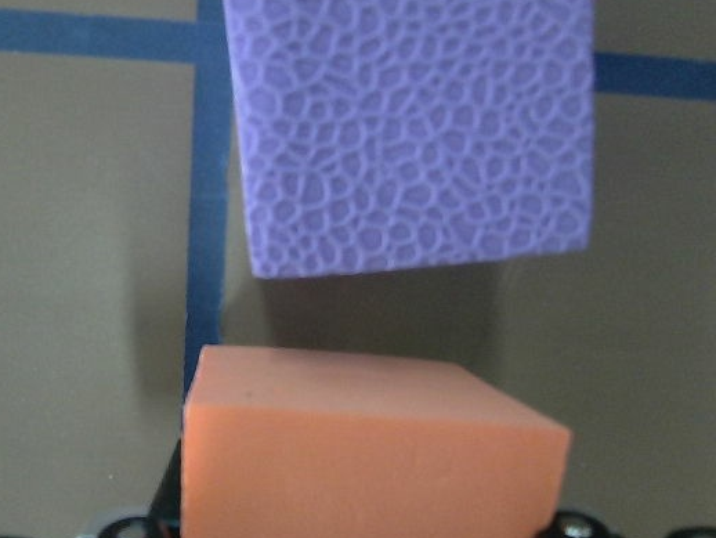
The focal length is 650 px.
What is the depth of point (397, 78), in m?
0.10
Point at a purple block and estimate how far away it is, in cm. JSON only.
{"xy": [412, 119], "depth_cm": 10.5}
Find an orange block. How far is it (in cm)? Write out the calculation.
Position in the image: (371, 494)
Edge pixels: (183, 491), (552, 514)
Span in pixels = √((552 − 183)² + (514 − 491)²) = 370 px
Actual span ≈ 6.3 cm
Depth = focal length × actual span ÷ span in pixels = 650 × 6.3 ÷ 370 = 11.1 cm
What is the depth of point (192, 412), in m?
0.11
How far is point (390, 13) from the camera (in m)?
0.10
